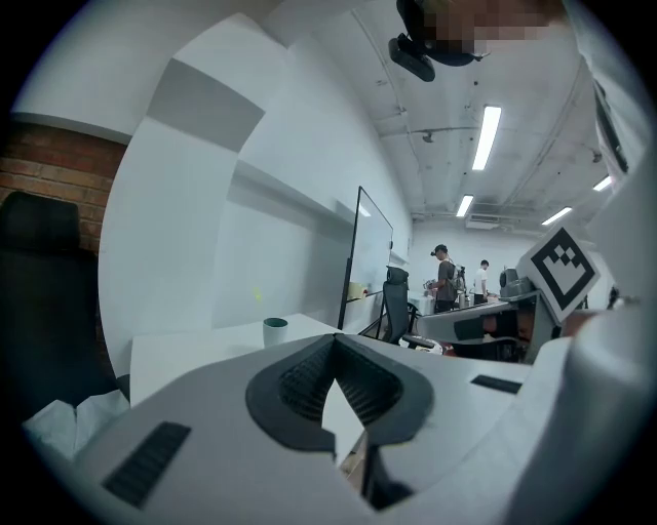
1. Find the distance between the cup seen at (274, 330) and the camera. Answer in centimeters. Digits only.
41.8
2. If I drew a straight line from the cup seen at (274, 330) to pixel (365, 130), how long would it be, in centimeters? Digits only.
217.5
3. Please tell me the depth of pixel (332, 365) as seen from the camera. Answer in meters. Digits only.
0.098
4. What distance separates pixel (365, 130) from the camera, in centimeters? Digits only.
152.3
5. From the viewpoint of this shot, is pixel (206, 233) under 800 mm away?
yes
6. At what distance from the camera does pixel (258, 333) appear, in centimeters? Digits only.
56.1
